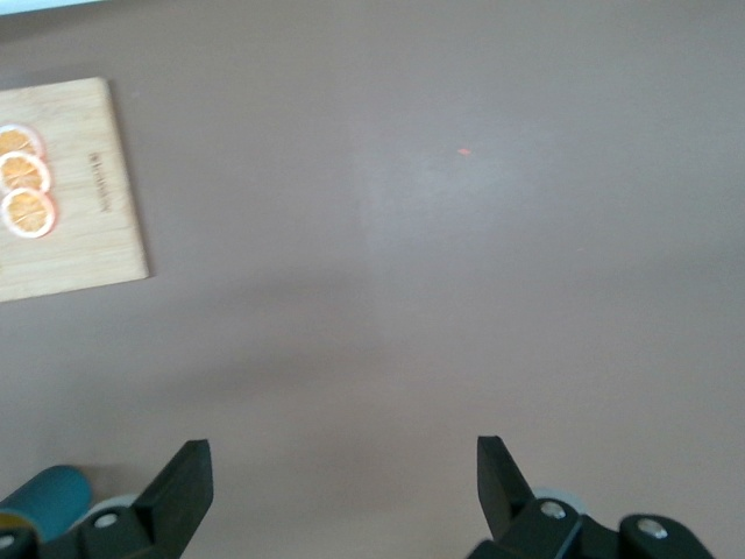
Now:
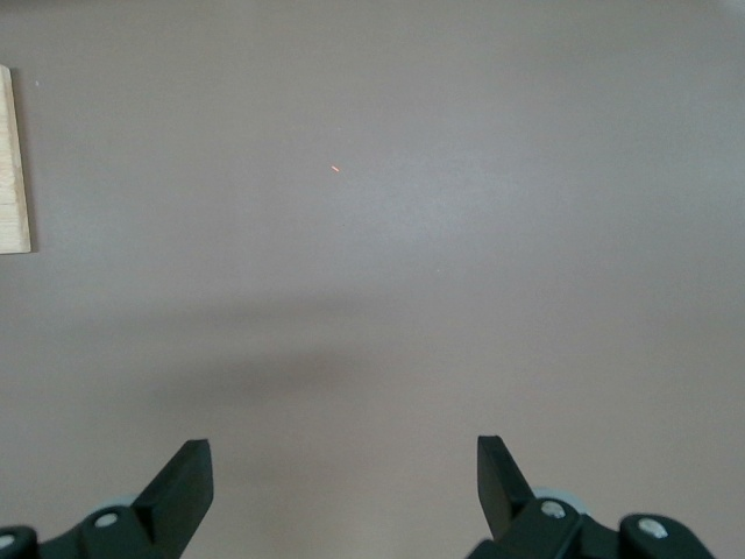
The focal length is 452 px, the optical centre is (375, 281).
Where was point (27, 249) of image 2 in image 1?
[145, 274]
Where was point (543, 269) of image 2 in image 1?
[689, 236]
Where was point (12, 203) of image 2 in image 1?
[125, 227]
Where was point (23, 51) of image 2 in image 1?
[119, 61]
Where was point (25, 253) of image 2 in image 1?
[144, 279]
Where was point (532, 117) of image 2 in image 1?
[669, 72]
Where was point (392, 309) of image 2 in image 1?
[535, 295]
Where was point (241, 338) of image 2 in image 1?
[379, 343]
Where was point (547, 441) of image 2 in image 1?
[705, 416]
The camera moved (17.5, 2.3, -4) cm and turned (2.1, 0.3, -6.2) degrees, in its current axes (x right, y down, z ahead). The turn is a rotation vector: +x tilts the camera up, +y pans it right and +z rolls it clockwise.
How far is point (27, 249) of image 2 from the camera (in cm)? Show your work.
Same point in image 1: (145, 274)
Lens distortion: small
Corrected for the turn = (145, 274) rotated by (-2.1, -0.3, 6.2) degrees = (143, 266)
Disparity in x = 143 - 27 = 116 px
Pixels from centre = 143 - 375 = -232 px
Depth = (focal length * move right - pixels from centre * move ahead) / disparity = (452 * 17.5 - (-232) * (-4)) / 116 = (7910 - 928) / 116 = 6982 / 116 = 60.2 cm
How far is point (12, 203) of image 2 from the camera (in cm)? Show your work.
Same point in image 1: (125, 227)
Lens distortion: small
Corrected for the turn = (125, 227) rotated by (-2.1, -0.3, 6.2) degrees = (130, 217)
Disparity in x = 130 - 12 = 118 px
Pixels from centre = 130 - 375 = -245 px
Depth = (focal length * move right - pixels from centre * move ahead) / disparity = (452 * 17.5 - (-245) * (-4)) / 118 = (7910 - 980) / 118 = 6930 / 118 = 58.7 cm
